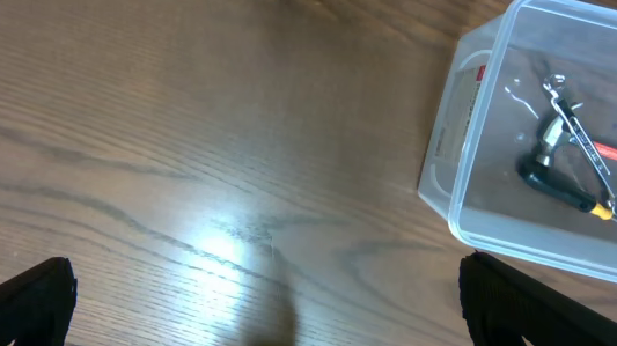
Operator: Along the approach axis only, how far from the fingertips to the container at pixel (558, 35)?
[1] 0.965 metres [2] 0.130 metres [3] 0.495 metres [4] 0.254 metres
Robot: [4]
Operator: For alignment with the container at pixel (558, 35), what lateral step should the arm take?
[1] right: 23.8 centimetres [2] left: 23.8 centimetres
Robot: [1]
